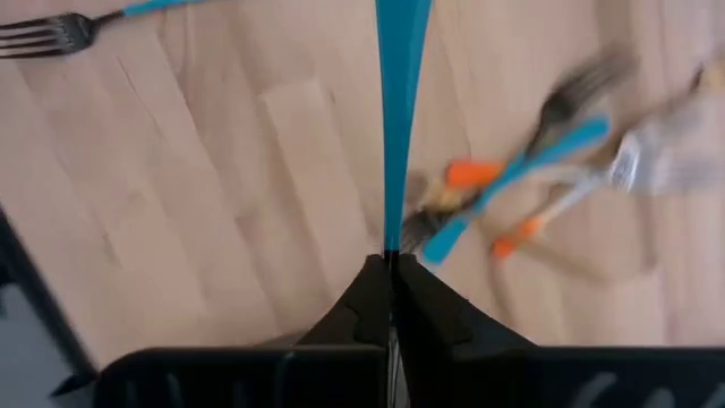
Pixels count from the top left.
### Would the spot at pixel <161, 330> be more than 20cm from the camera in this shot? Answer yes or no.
Yes.

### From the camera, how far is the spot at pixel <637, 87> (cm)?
27.9

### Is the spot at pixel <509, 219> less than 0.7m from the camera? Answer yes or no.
Yes.

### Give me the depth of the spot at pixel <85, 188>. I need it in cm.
25.7

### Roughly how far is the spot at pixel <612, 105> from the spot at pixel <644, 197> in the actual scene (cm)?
8.4

